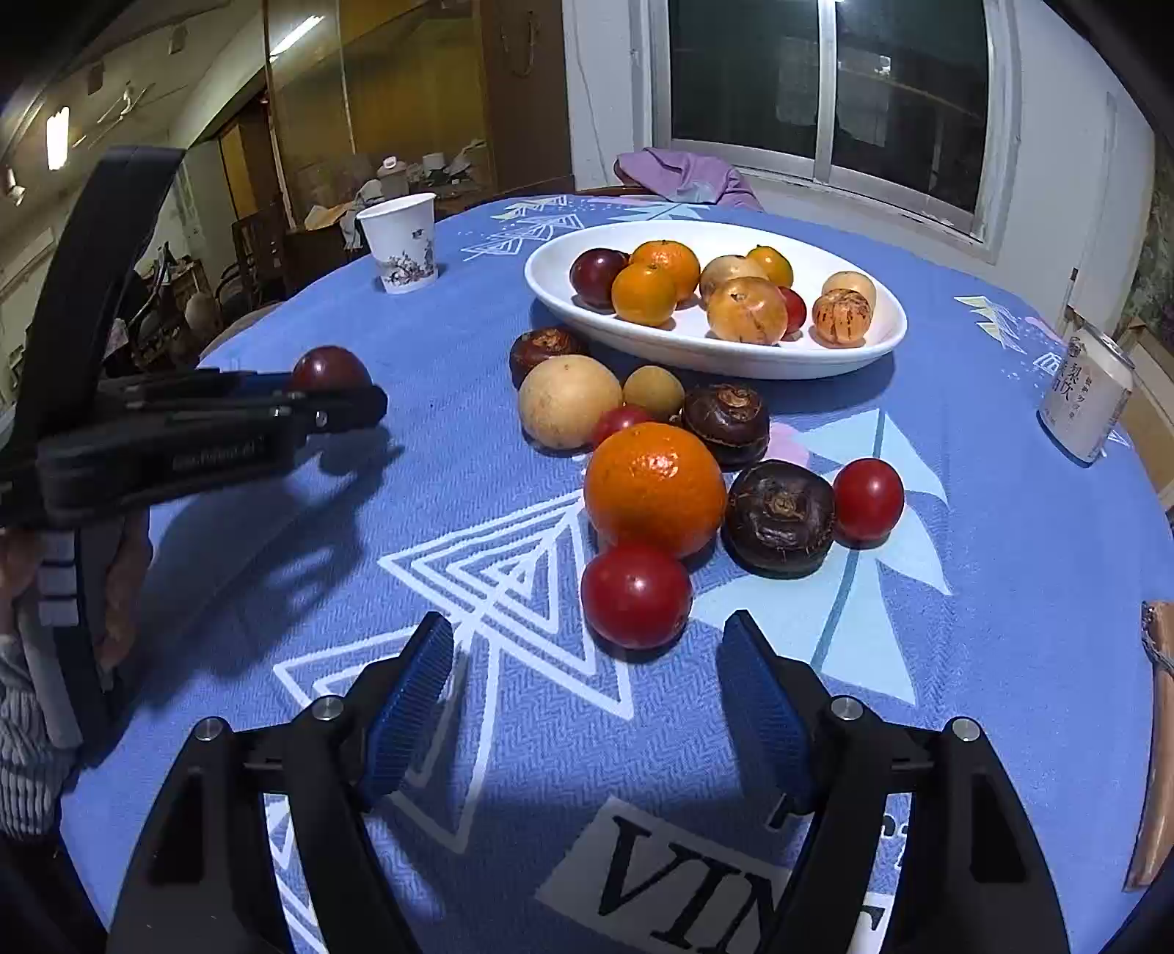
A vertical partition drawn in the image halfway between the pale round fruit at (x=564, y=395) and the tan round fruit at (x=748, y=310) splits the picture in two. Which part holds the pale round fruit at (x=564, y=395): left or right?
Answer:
Left
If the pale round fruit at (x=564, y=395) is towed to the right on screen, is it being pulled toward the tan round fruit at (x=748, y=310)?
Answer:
Yes
